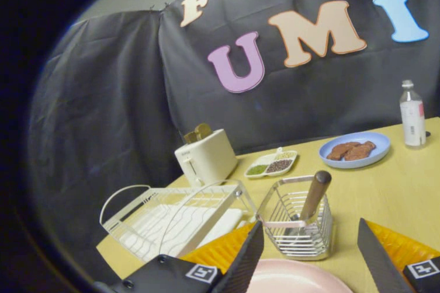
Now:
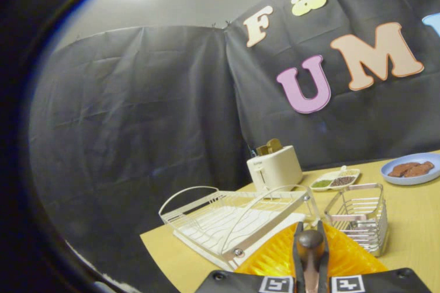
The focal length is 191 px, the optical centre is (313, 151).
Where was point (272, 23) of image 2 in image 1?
[210, 1]
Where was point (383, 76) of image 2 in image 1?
[321, 53]
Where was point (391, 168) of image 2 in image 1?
[330, 149]
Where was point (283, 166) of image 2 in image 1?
[213, 153]
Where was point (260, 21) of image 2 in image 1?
[199, 0]
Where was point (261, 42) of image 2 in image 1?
[196, 21]
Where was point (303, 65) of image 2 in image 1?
[237, 42]
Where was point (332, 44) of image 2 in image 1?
[270, 20]
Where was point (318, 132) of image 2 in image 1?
[251, 111]
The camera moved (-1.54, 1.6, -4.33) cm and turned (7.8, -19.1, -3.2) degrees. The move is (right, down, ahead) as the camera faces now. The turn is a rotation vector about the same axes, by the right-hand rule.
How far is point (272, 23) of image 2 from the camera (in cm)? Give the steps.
Same point in image 1: (210, 1)
Lens distortion: too large to triangulate
Depth by eye ≈ 91.4 cm
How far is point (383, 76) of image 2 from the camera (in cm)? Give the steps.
Same point in image 1: (321, 53)
Lens distortion: too large to triangulate
Depth by eye ≈ 73.6 cm
